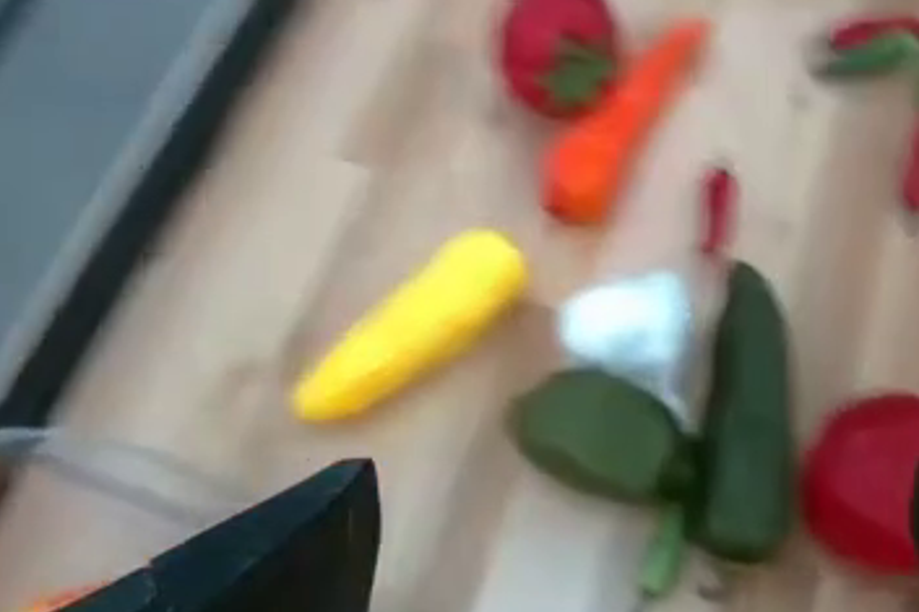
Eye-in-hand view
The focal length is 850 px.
Suppose the red tomato located at (899, 428) and the yellow squash located at (436, 316) swapped positions. From the camera's view, which side of the red tomato located at (899, 428) would the yellow squash located at (436, 316) sit on, right or left?
right
Scrolling through this picture from its lower end, which of the yellow squash located at (436, 316) or the red tomato located at (899, 428) do you come across first?
the red tomato
If the photo were cut vertically halfway between the yellow squash located at (436, 316) and the red tomato located at (899, 428), would the yellow squash located at (436, 316) be on the left or right piece?
left
Turn the image a quarter turn counterclockwise. Which of the red tomato located at (899, 428) or the yellow squash located at (436, 316) would then be further left?
the yellow squash
